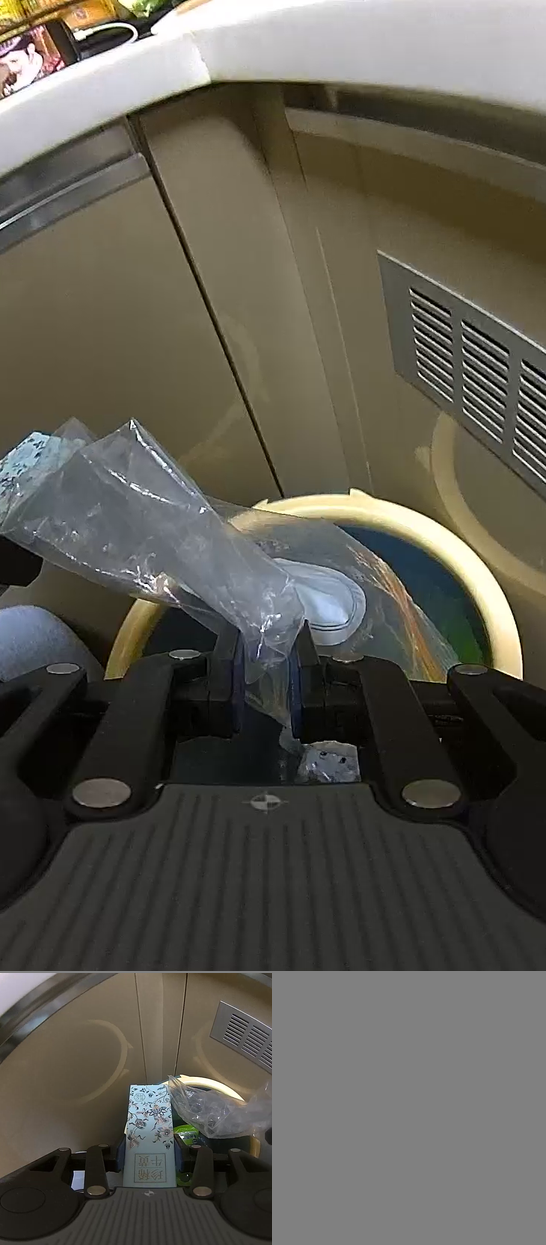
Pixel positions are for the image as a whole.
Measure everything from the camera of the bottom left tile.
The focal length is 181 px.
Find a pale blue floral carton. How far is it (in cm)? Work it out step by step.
Position in the image: (150, 1126)
Opposite edges: (125, 1136), (173, 1136)
Apparent size = 173 - 125 = 48 px
True size: about 3.8 cm
Depth = focal length * true size / apparent size = 181 * 3.8 / 48 = 14.3 cm
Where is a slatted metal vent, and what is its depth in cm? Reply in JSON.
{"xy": [269, 1051], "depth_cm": 24.5}
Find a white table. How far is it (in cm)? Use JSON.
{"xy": [21, 973], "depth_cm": 8.9}
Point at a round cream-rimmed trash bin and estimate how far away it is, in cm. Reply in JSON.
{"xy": [215, 1084], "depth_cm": 38.7}
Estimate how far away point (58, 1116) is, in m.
0.237
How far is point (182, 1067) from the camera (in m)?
0.448
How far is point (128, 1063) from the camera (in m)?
0.338
